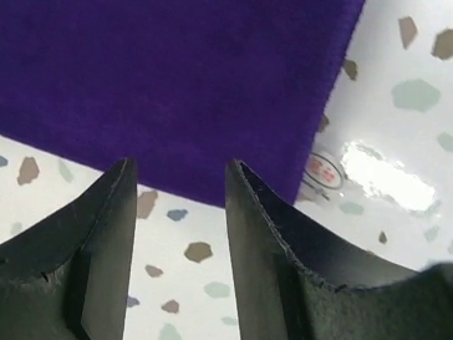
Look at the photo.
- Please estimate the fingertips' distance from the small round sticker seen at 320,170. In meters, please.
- 0.111 meters
